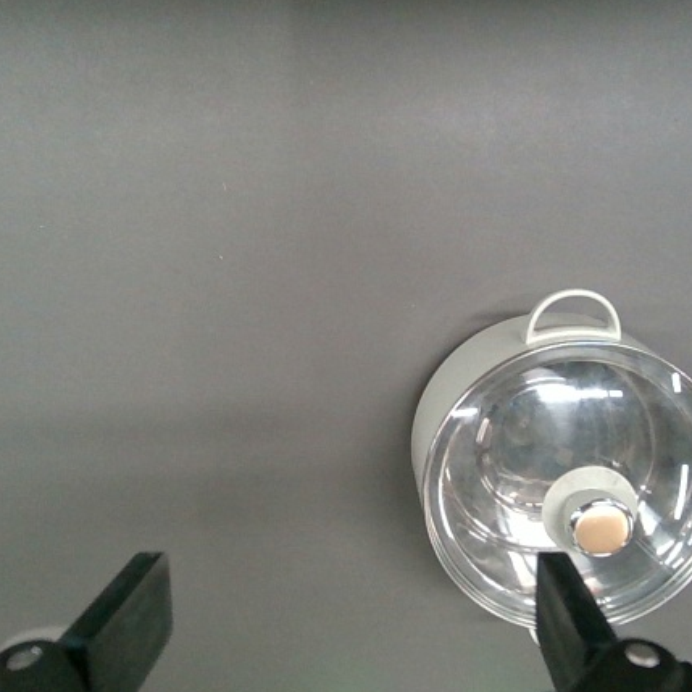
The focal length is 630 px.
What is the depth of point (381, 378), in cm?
59.4
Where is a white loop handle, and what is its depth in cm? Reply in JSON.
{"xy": [612, 334], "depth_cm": 46.7}
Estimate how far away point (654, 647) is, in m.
0.10
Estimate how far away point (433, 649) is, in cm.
66.0
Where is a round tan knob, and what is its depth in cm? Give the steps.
Position in the image: (600, 525)
Endpoints: (571, 527), (631, 527)
Span in the image = 631 - 571 = 60 px
Actual span: about 4.2 cm
Depth = focal length * actual span / span in the image = 630 * 4.2 / 60 = 44.1 cm
